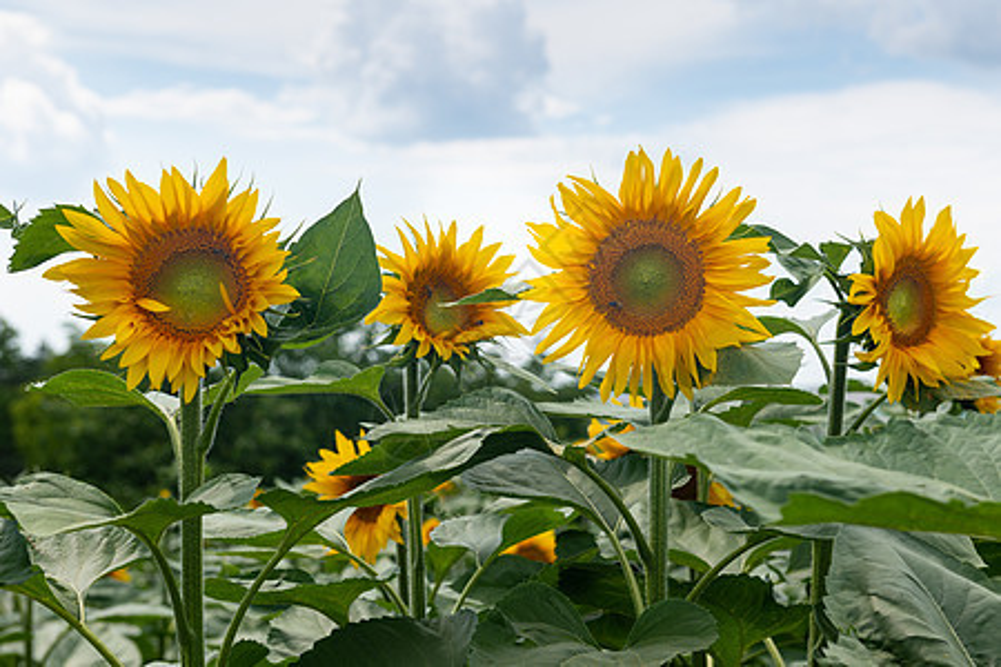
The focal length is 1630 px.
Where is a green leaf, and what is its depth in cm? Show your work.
Position in the image: (296, 594)
Opposite edges: (205, 590), (377, 585)
Span in the image = √((377 - 205)² + (590 - 585)²) = 172 px
Real span ≈ 17.0 cm
Distance = focal length · real span / span in the image = 1630 · 17.0 / 172 = 161.1 cm
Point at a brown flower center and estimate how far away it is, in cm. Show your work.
Position in the image: (648, 279)
Opposite edges: (637, 334), (657, 221)
Span in the image = √((657 - 637)² + (334 - 221)²) = 115 px
Real span ≈ 11.1 cm
Distance = focal length · real span / span in the image = 1630 · 11.1 / 115 = 157.3 cm
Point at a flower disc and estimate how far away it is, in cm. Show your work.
Position in the image: (174, 274)
Opposite edges: (47, 272), (285, 276)
Span in the image = √((285 - 47)² + (276 - 272)²) = 238 px
Real span ≈ 21.8 cm
Distance = focal length · real span / span in the image = 1630 · 21.8 / 238 = 149.3 cm
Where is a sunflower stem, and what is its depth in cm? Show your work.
Position in the image: (414, 503)
Opposite edges: (412, 359), (417, 616)
Span in the image = √((417 - 412)² + (616 - 359)²) = 257 px
Real span ≈ 26.9 cm
Distance = focal length · real span / span in the image = 1630 · 26.9 / 257 = 170.6 cm
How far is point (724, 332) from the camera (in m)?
1.552
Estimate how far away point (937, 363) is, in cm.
170.1
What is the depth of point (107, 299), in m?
1.490
